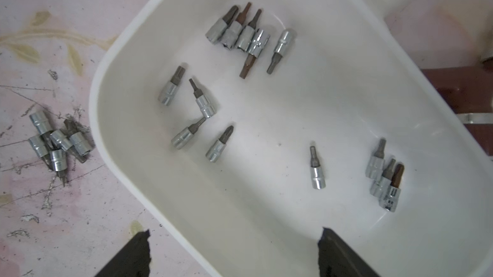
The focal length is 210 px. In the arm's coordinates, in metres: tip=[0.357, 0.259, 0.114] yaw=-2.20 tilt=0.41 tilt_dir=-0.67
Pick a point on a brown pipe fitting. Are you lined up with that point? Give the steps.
Brown pipe fitting: at (468, 86)
Spot straight below the gripper: (231, 174)
Error right in the picture ≈ 0.177 m
Error up in the picture ≈ 0.072 m
Picture right, in the arm's axes = (cos(yaw), sin(yaw)) = (cos(-2.20), sin(-2.20)) = (-0.589, -0.808)
Picture up, in the arm's axes = (-sin(yaw), cos(yaw)) = (0.808, -0.589)
Move = error right · picture right + error up · picture up = 0.177 · (-0.589, -0.808) + 0.072 · (0.808, -0.589) = (-0.046, -0.185) m
New position = tip + move = (0.357, 0.259) + (-0.046, -0.185) = (0.311, 0.074) m
Distance to move = √((-0.046)² + (-0.185)²) = 0.191 m
Lined up (within 0.02 m)? 0.191 ≥ 0.02, so no
